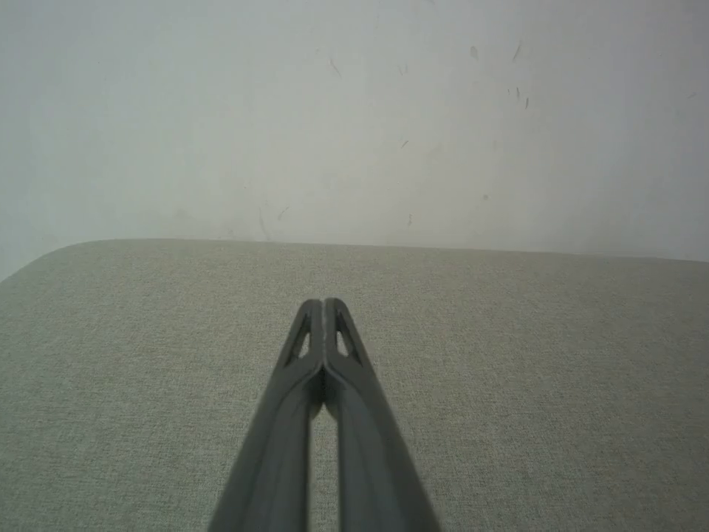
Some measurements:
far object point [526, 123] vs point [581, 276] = point [526, 123]
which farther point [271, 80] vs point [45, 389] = point [271, 80]
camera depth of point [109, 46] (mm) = 479
